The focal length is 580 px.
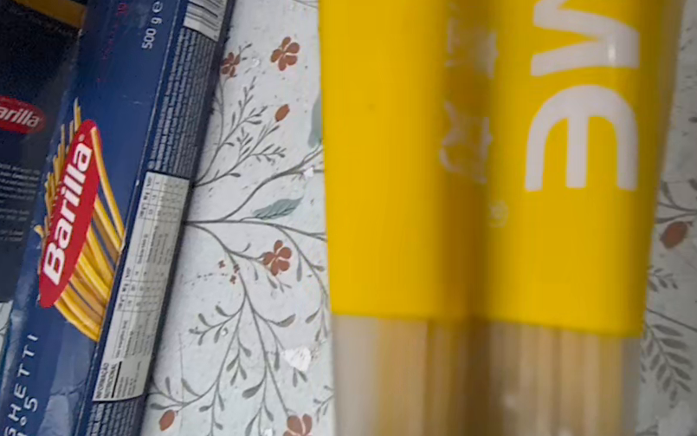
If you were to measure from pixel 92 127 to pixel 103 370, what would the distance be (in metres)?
0.11

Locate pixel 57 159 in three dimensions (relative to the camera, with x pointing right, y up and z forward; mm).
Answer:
(-140, 30, 334)

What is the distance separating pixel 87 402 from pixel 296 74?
0.545ft

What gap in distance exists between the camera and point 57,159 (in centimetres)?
33.4

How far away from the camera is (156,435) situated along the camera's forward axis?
321mm

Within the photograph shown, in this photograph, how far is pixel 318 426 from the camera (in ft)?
0.88

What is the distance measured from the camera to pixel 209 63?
0.32m

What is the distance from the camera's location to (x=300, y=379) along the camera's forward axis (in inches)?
10.90

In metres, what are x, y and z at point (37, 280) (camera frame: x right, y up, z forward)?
(-0.140, -0.025, 0.322)

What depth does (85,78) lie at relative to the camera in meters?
0.33

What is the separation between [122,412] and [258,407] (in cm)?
6.7

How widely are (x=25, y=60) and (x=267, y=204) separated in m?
0.16

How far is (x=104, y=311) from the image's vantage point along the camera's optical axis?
11.92 inches

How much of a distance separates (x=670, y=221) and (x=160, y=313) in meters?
0.24

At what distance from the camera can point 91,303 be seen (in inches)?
11.91

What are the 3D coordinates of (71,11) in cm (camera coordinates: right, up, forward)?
(-15.1, 11.2, 36.8)

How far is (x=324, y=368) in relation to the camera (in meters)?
0.27
